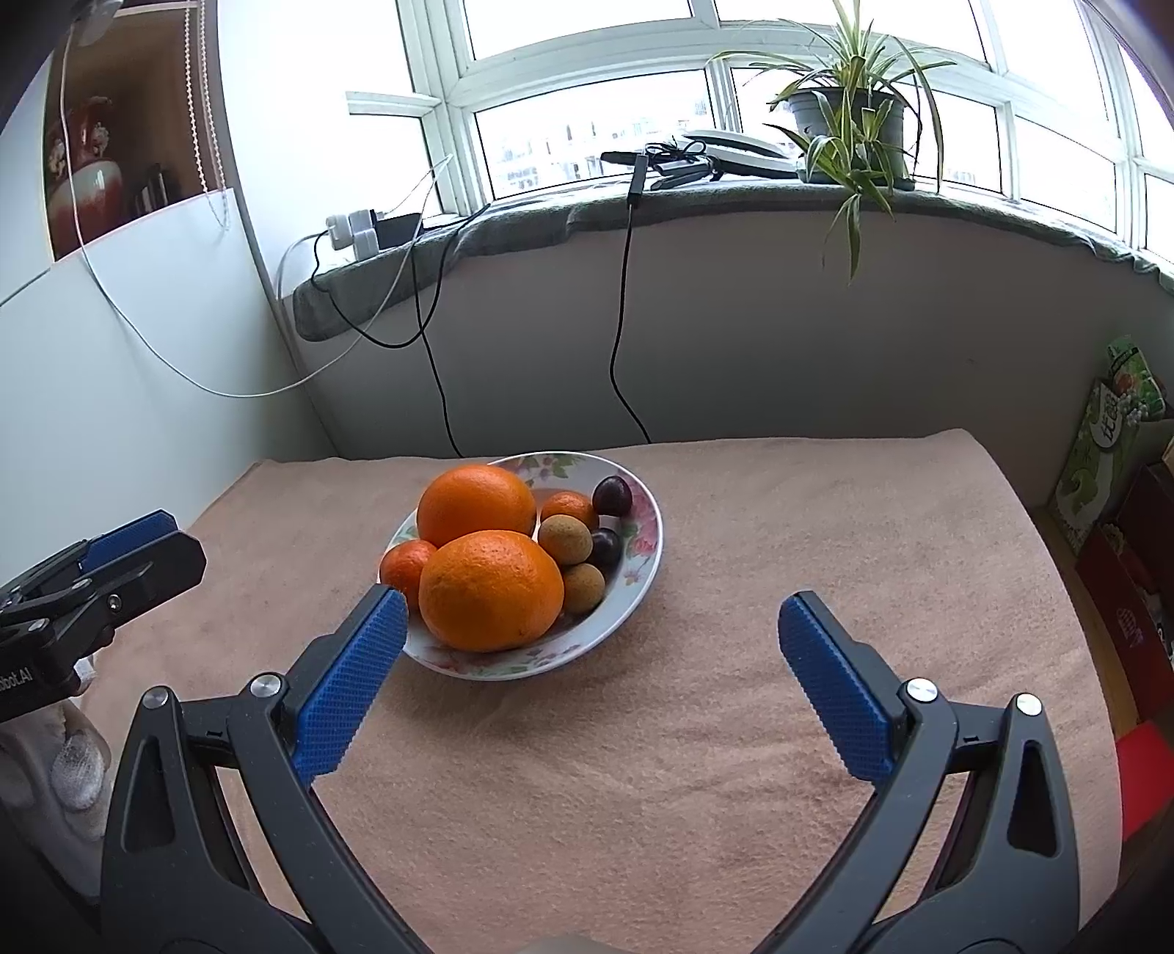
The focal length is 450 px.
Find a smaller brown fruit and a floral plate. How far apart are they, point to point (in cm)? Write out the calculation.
Smaller brown fruit: at (585, 584), depth ~ 23.2 cm
Floral plate: at (548, 472), depth ~ 32.4 cm
Difference across the image ~ 6.3 cm
Depth difference = 32.4 - 23.2 = 9.2 cm
Total distance = sqrt(difference across the image**2 + depth difference**2) = sqrt(6.3**2 + 9.2**2) = 11.2 cm
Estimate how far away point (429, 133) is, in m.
0.920
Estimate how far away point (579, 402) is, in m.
0.508
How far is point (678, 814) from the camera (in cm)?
14.4
